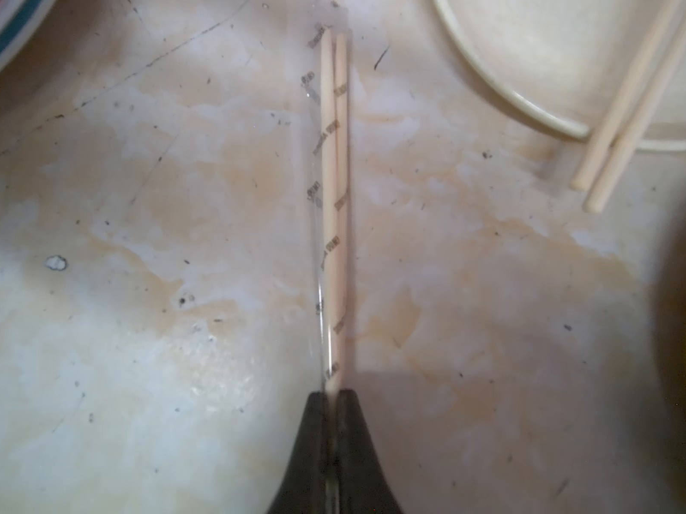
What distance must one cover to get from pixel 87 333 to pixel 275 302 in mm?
69

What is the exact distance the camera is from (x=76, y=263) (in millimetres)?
102

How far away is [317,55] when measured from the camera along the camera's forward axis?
11.2 cm

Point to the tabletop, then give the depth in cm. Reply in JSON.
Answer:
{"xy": [94, 267], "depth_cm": 10.2}

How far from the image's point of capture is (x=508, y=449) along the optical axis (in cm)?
10.5

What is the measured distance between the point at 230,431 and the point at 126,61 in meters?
0.137

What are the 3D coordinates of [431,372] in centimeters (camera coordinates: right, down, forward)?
(3.2, 3.9, 10.6)

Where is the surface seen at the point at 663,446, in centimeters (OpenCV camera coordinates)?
(11.1, 6.1, 10.6)

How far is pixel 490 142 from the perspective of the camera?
0.113m

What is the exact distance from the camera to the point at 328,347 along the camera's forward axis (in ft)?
0.336

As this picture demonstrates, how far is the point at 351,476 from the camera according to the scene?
0.218 feet

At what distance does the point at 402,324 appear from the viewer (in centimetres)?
10.7

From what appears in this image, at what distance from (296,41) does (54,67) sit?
0.313ft

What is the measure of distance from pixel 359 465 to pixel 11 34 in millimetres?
157

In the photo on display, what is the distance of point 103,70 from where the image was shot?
0.107 meters
